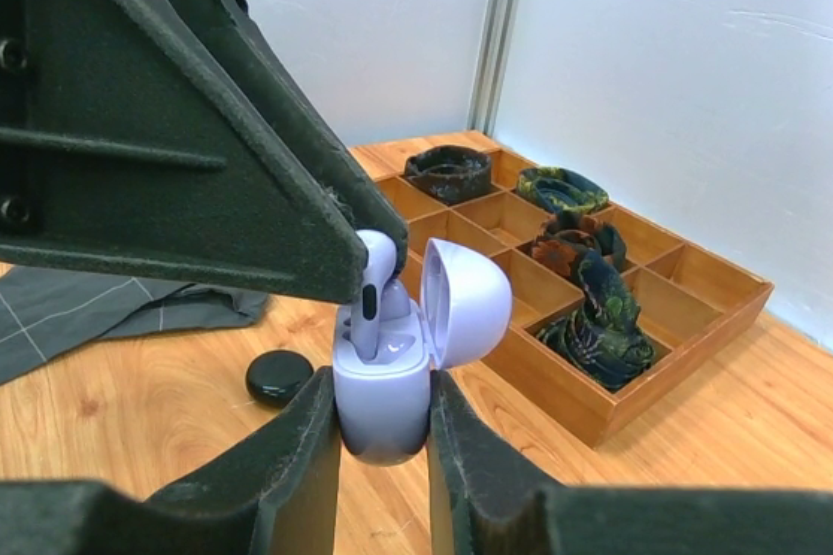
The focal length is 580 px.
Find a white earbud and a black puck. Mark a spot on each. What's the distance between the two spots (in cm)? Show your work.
White earbud: at (381, 251), depth ≈ 12.5 cm
Black puck: at (278, 372), depth ≈ 41.4 cm
Gap across the image ≈ 10.6 cm
Depth gap = 41.4 - 12.5 = 28.9 cm
Distance = √(gap across the image² + depth gap²) = √(10.6² + 28.9²) = 30.8 cm
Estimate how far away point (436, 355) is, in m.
0.122
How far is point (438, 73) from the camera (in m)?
0.835
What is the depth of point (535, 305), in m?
0.528
